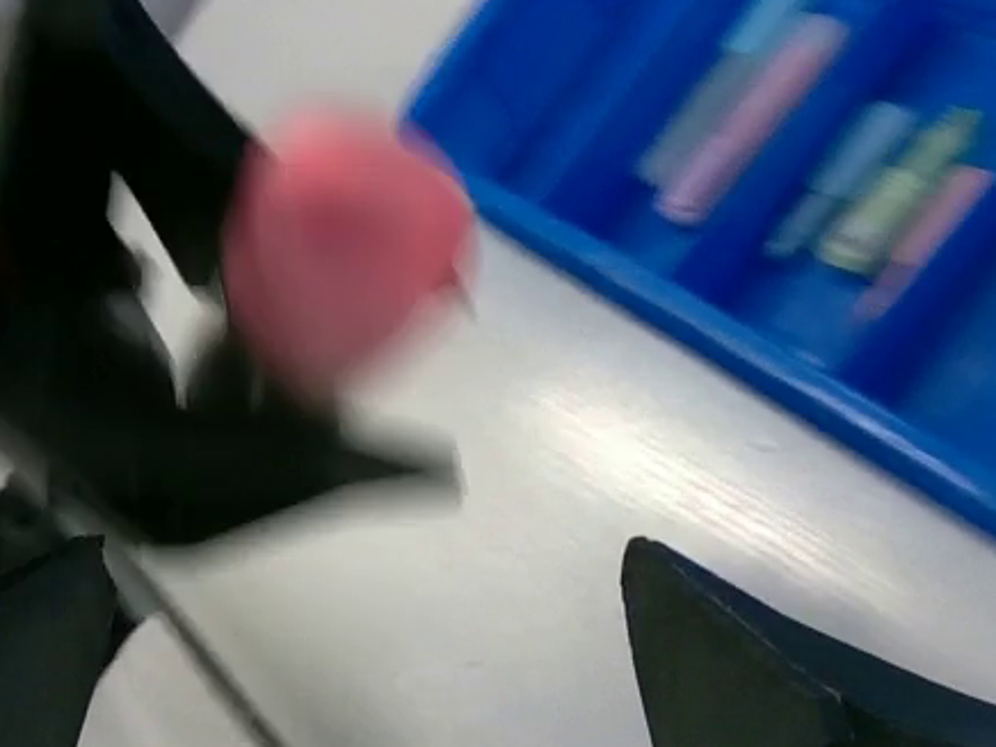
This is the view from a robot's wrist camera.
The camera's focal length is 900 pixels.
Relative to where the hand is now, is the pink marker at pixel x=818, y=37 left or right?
right

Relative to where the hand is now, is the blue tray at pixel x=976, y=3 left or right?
right

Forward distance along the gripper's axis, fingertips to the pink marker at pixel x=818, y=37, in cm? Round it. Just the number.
34

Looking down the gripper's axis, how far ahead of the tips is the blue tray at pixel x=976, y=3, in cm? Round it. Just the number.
31

